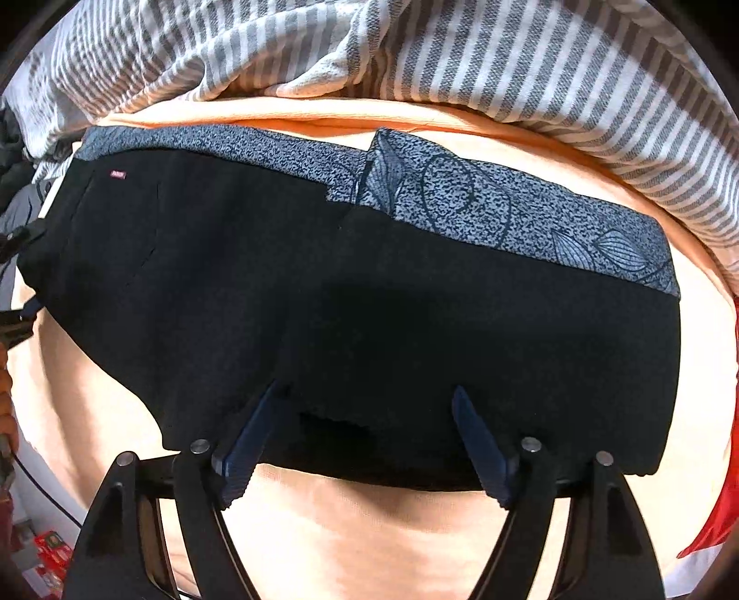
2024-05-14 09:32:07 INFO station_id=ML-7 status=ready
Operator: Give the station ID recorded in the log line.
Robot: The station ID is ML-7.
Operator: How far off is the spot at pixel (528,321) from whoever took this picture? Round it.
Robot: I'd say 12 cm.
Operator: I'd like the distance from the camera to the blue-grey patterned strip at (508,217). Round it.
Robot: Depth: 13 cm.
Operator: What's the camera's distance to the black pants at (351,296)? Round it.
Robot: 12 cm from the camera.
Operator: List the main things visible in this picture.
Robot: In view are a folded black garment with a blue-grey patterned edge, a peach cloth, grey and white striped fabric, some red items at the edges, and black gripper parts.
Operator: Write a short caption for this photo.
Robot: A folded dark garment lies on a pale cloth beneath a robot gripper.
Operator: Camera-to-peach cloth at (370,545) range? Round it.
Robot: Looks like 10 cm.
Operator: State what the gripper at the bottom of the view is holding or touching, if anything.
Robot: Possibly touching the black fabric
